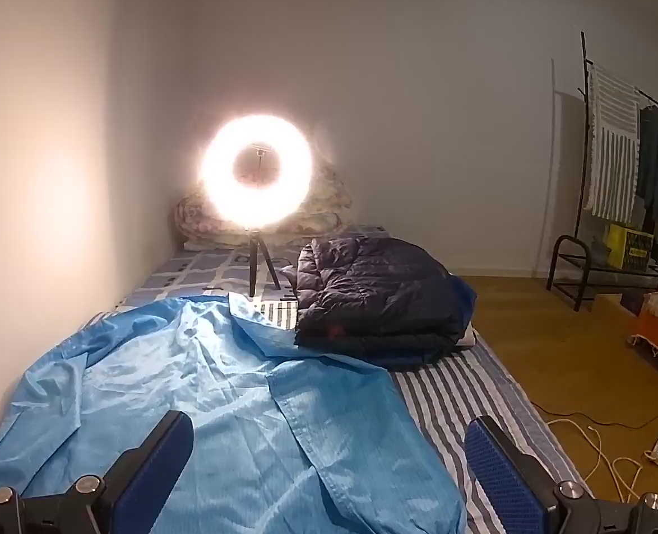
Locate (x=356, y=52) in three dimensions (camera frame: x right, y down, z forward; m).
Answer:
(0.152, -1.193, 1.645)

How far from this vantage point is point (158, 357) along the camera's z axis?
600 millimetres

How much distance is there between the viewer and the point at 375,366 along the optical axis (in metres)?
0.536

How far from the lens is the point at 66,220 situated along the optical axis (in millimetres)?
751

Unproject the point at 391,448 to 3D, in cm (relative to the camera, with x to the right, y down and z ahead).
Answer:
(7.6, 21.6, 37.1)

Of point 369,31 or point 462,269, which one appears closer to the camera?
point 369,31

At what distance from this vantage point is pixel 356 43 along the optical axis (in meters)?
1.628

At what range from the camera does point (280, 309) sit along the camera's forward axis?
2.635 feet

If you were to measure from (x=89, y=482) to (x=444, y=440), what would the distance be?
0.437 m

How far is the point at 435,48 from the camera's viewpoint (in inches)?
65.07

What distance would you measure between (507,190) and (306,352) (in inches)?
74.83

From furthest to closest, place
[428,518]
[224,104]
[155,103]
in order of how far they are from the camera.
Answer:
[224,104]
[155,103]
[428,518]

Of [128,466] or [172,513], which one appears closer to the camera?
[128,466]

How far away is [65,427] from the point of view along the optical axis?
387 mm

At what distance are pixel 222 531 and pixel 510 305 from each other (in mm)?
1691

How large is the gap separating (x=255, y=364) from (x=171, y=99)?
59.32 inches

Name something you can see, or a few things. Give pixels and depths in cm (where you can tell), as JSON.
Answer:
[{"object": "clothes rack", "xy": [632, 195]}, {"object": "striped sheet", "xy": [469, 408], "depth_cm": 45.3}]

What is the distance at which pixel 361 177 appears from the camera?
6.115 ft
